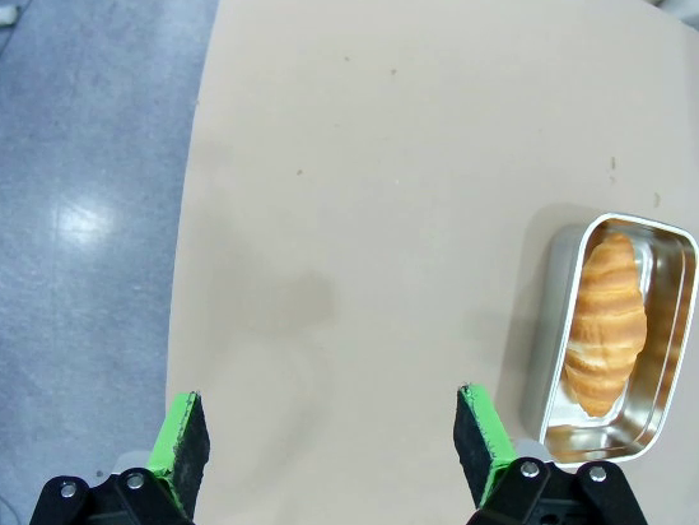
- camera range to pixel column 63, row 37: 101.2 centimetres.
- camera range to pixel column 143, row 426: 113.6 centimetres.
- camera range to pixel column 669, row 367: 30.6 centimetres.
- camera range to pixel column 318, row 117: 29.9 centimetres.
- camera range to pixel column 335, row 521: 33.6 centimetres.
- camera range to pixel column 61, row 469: 113.4 centimetres.
